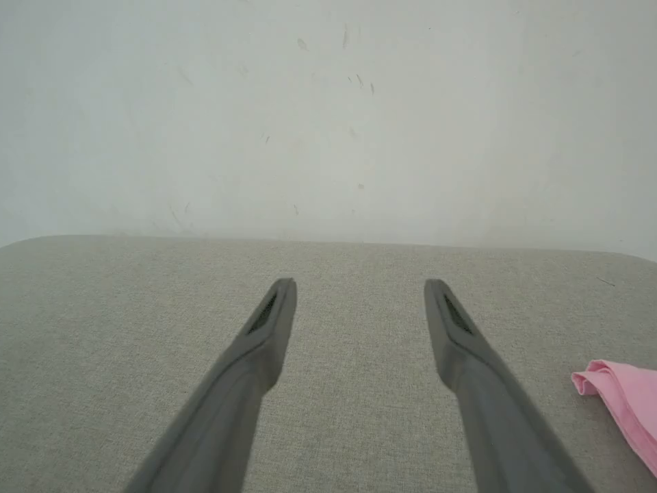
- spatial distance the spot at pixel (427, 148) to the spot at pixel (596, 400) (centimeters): 38.9
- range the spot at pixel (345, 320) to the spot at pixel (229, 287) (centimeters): 15.2
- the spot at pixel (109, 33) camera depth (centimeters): 54.4
